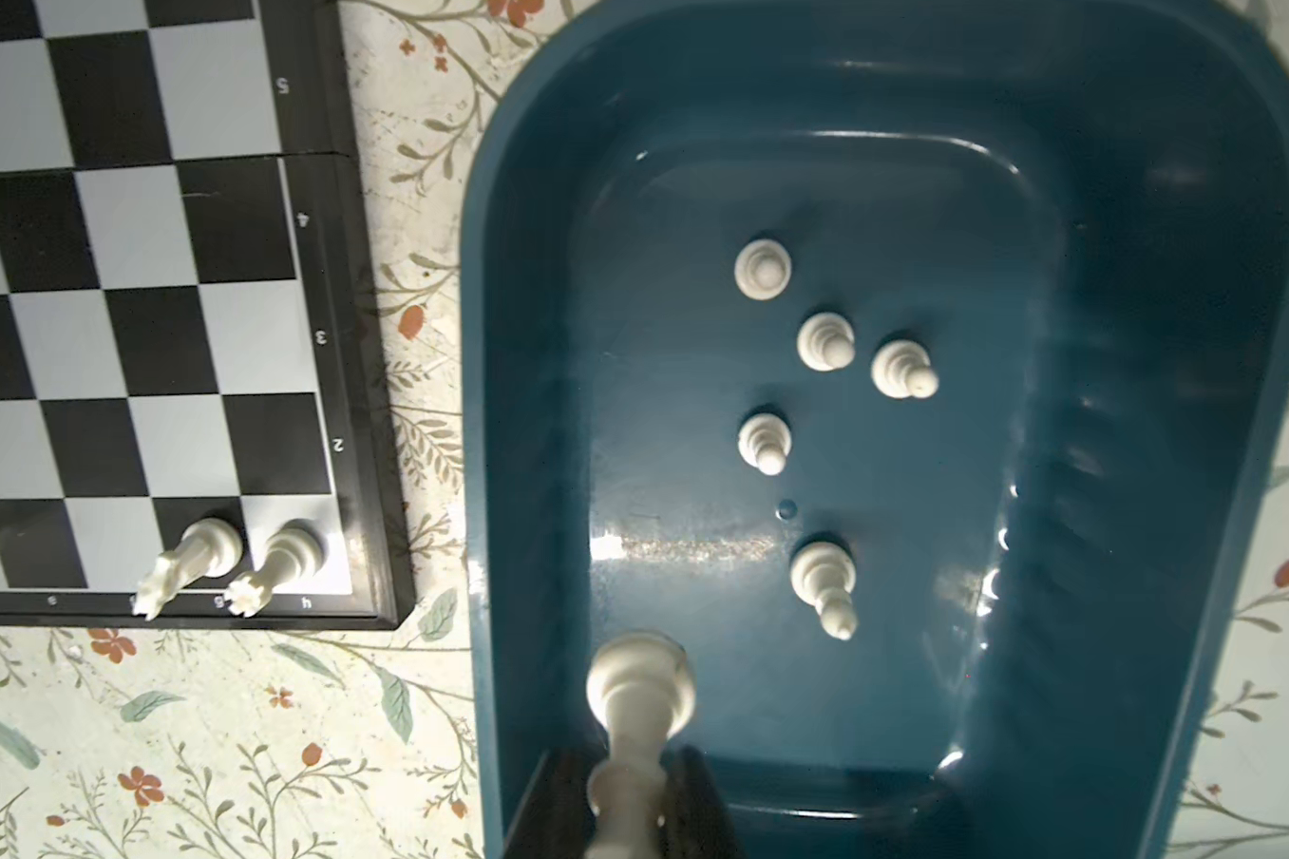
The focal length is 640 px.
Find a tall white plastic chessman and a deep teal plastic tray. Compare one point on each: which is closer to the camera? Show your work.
Tall white plastic chessman: at (643, 689), depth ≈ 11.0 cm
Deep teal plastic tray: at (1016, 146), depth ≈ 17.0 cm
Comparison: 11.0 < 17.0
Closer to the camera: tall white plastic chessman
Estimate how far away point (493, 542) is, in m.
0.151
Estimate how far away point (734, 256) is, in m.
0.187
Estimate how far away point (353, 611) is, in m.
0.215
